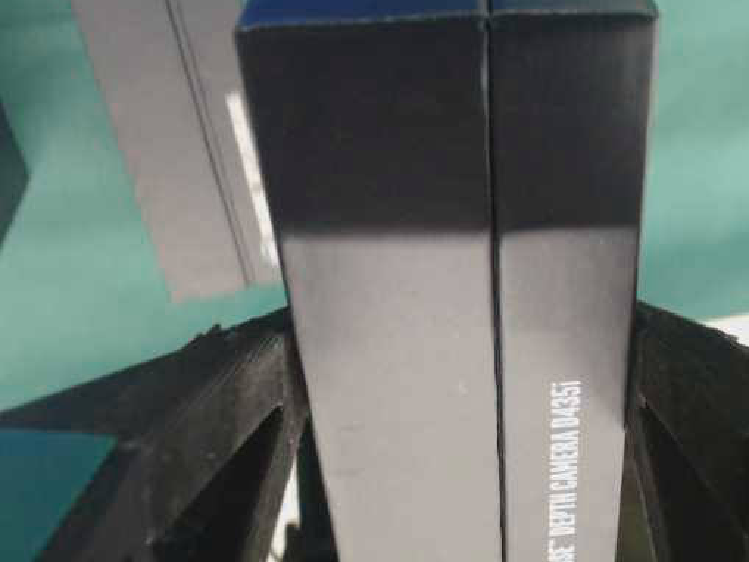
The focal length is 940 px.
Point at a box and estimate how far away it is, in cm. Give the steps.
Location: (456, 305)
Edges: (283, 271), (636, 271)
Apparent span = 636 − 283 = 353 px
Physical span ≈ 5.3 cm
Depth = focal length × physical span ÷ apparent span = 940 × 5.3 ÷ 353 = 14.1 cm
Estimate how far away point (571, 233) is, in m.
0.14
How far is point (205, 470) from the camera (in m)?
0.12
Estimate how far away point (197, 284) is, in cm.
37.6
